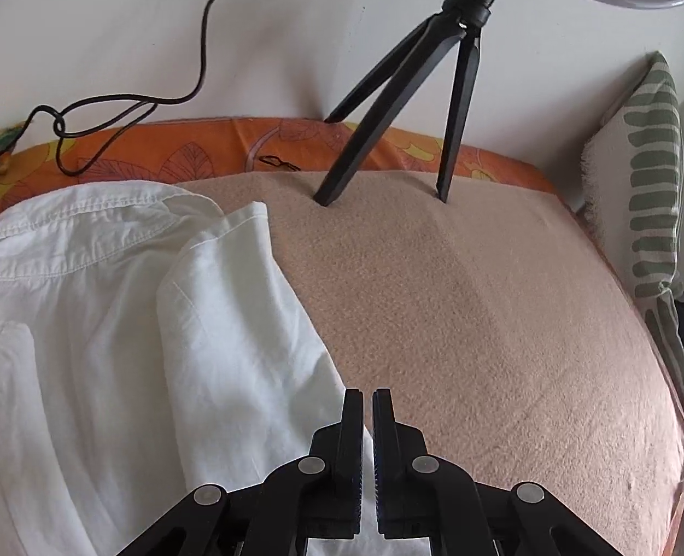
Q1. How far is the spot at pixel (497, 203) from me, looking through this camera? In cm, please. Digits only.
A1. 33.9

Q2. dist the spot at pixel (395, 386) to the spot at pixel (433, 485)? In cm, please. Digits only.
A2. 10.1

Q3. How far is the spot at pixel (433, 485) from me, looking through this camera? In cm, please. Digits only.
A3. 6.3

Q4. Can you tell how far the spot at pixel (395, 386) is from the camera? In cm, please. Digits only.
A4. 16.4

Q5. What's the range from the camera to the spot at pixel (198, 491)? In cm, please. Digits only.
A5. 6.3

